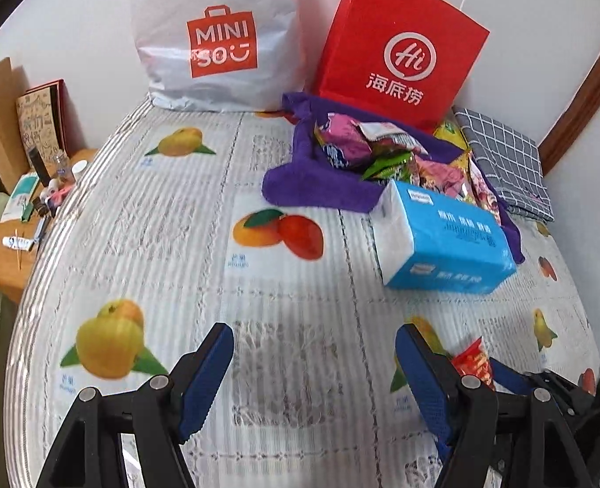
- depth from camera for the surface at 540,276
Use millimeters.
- Estimated at 322 mm.
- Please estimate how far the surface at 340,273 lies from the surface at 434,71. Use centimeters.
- Close to 36.3 cm.
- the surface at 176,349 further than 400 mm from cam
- No.
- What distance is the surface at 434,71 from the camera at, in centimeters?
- The camera is 32.7 cm from the surface at 434,71.
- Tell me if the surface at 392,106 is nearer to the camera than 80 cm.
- Yes.
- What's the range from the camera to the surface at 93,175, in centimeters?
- 23.4 cm.
